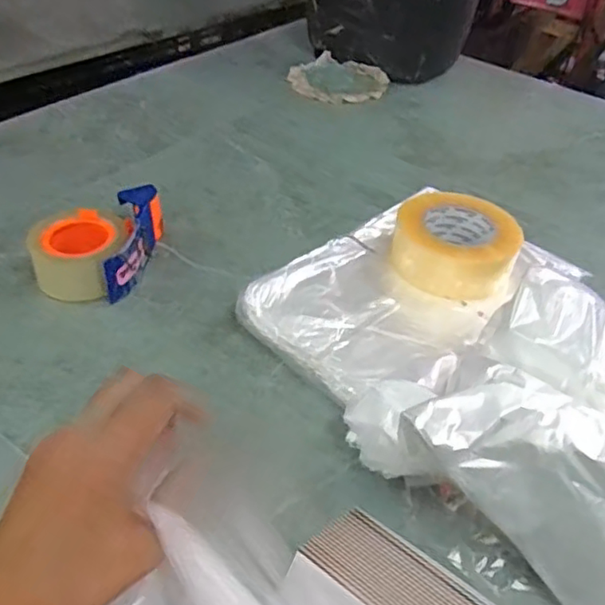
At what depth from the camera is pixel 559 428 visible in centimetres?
41.7

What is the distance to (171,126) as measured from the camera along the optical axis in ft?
3.220

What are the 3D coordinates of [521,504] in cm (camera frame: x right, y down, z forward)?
(15.3, 14.0, 43.4)

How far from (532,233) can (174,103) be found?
622mm

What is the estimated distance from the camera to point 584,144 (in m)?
1.038

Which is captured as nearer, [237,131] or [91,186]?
[91,186]

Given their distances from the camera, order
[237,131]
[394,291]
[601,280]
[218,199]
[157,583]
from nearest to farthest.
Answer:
[157,583] < [394,291] < [601,280] < [218,199] < [237,131]

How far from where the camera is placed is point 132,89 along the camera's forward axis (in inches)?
42.66

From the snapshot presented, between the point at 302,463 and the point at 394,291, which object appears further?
the point at 394,291

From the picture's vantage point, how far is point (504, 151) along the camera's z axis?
996 mm

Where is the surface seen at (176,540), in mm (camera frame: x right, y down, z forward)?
(-52, 98, 255)

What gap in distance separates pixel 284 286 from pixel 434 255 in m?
0.168

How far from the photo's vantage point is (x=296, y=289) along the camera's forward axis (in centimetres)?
63.5

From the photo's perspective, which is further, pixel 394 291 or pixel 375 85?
pixel 375 85

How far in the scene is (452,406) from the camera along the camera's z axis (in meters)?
0.431

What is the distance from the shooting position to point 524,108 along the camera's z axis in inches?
44.39

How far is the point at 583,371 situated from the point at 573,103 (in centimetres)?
90.5

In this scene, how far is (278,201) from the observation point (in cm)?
83.6

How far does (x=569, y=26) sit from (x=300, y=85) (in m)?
1.550

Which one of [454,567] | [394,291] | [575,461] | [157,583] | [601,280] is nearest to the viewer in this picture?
[157,583]

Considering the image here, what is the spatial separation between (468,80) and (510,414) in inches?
37.78

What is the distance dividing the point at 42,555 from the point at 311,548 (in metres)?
0.107

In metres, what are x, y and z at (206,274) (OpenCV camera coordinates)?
(-0.108, -0.031, 0.700)
